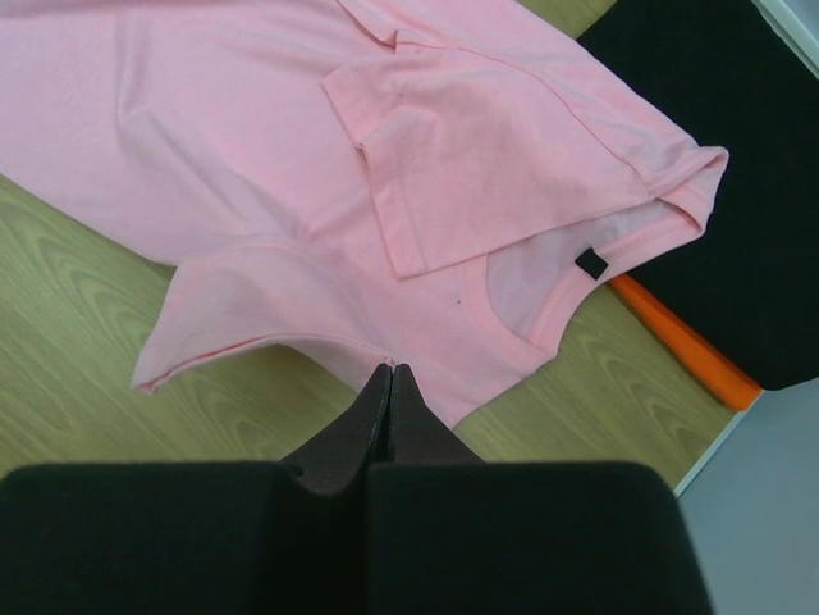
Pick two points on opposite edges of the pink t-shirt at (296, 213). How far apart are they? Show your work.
True span: about 42.4 cm
Edges: (65, 213), (709, 213)
Span in the image = 709 - 65 = 644 px
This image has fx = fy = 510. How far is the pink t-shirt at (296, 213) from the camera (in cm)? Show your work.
Distance = focal length * true span / span in the image = 510 * 42.4 / 644 = 33.6 cm
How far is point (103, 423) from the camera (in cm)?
32.9
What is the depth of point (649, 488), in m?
0.033
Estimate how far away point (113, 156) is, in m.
0.335
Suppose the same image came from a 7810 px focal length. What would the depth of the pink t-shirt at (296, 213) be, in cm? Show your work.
Distance = focal length * true span / span in the image = 7810 * 42.4 / 644 = 514.2 cm
